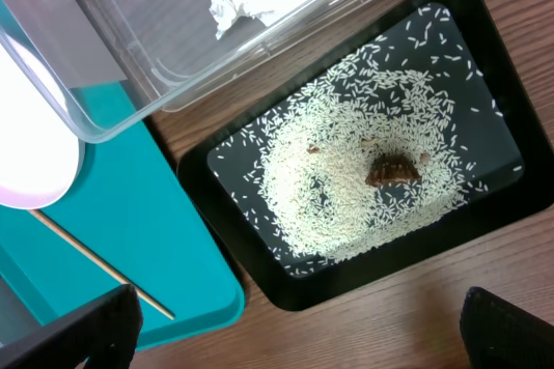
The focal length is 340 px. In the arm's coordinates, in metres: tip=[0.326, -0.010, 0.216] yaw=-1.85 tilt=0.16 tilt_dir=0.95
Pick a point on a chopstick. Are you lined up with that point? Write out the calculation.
Chopstick: at (37, 214)
Going straight down, the gripper lands at: (338, 131)
Error right in the picture ~ -0.345 m
Error up in the picture ~ -0.111 m
Picture right, in the arm's axes = (cos(yaw), sin(yaw)) = (cos(-1.85), sin(-1.85)) = (-0.276, -0.961)
Picture up, in the arm's axes = (-sin(yaw), cos(yaw)) = (0.961, -0.276)
Move = error right * picture right + error up * picture up = -0.345 * (-0.276, -0.961) + (-0.111) * (0.961, -0.276) = (-0.011, 0.362) m
Goal = tip + move = (0.326, -0.010) + (-0.011, 0.362) = (0.315, 0.352) m
Length of the move = sqrt((-0.011)**2 + 0.362**2) = 0.362 m
Lined up (within 0.02 m)? 0.362 >= 0.02, so no
